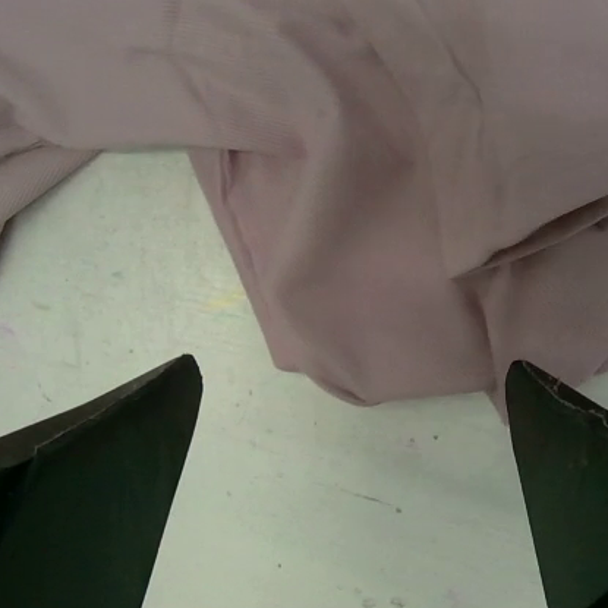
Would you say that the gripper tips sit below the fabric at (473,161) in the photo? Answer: Yes.
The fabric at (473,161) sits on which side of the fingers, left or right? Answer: Right, no doubt.
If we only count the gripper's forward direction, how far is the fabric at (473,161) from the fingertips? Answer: It's 6.7 centimetres.
